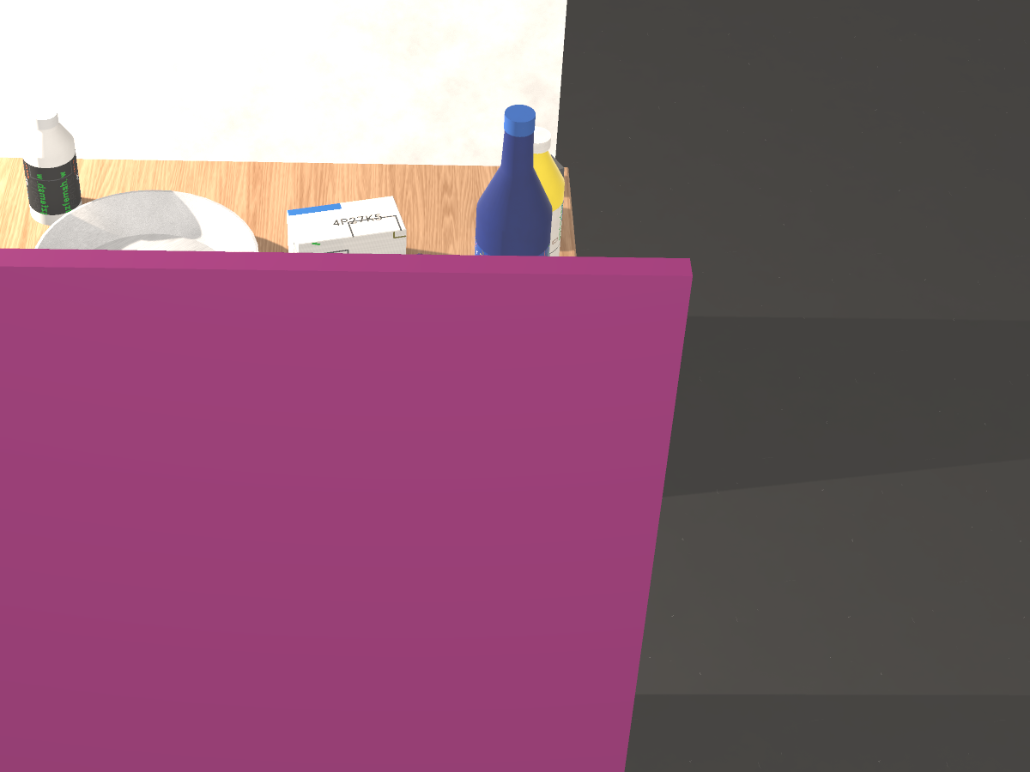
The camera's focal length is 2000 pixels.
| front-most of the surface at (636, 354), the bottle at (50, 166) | the surface at (636, 354) |
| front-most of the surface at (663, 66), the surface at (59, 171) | the surface at (59, 171) |
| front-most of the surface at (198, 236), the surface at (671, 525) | the surface at (198, 236) |
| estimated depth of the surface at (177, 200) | 2.22 metres |
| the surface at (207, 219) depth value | 2.21 metres |
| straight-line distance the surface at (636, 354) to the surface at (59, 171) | 0.96 metres |
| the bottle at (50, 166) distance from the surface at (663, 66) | 2.15 metres |
